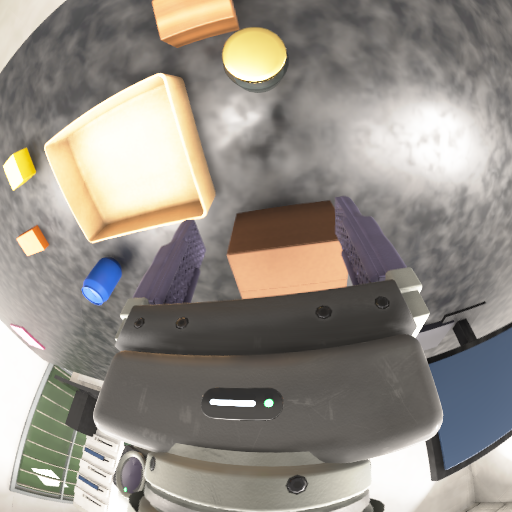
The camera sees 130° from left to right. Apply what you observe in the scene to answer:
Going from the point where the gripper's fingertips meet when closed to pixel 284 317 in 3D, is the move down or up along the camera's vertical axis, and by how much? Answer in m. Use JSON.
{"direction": "down", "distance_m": 0.039}

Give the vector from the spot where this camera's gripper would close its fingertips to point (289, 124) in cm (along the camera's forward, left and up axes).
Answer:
(9.4, -3.5, 14.2)

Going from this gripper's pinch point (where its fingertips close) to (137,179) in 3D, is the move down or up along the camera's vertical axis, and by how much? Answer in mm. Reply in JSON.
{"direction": "up", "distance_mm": 92}

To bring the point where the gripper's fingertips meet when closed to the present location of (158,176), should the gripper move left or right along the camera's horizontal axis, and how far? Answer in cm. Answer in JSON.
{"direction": "left", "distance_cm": 14.6}

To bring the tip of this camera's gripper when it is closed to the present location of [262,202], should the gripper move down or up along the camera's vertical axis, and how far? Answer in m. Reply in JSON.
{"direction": "up", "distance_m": 0.055}

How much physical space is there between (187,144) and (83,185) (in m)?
0.220

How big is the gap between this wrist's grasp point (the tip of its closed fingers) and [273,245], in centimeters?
9.6

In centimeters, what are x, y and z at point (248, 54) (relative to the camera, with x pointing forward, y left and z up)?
(12.6, 0.6, 15.7)

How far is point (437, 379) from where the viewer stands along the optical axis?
1.253ft

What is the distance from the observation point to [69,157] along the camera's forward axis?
246 mm

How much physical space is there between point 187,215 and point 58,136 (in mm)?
230

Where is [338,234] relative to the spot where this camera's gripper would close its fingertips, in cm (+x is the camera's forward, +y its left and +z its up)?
(-1.2, -4.7, -0.7)

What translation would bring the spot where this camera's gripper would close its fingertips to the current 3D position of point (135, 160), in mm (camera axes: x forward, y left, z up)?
(120, 179, 116)

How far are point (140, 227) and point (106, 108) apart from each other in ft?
0.571

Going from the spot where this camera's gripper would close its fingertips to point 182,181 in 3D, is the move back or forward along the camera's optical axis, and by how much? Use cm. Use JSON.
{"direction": "forward", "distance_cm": 14.2}

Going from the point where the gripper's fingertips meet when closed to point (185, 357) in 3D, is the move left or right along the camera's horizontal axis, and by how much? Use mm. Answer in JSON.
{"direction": "left", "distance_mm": 26}

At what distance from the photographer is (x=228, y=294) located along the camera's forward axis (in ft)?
1.449

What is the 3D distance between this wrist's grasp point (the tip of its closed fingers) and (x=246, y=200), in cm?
17.5

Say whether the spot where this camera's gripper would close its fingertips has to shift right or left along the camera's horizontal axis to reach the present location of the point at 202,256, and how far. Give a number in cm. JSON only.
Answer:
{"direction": "left", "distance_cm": 4.5}

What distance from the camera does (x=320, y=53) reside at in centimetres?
18.4
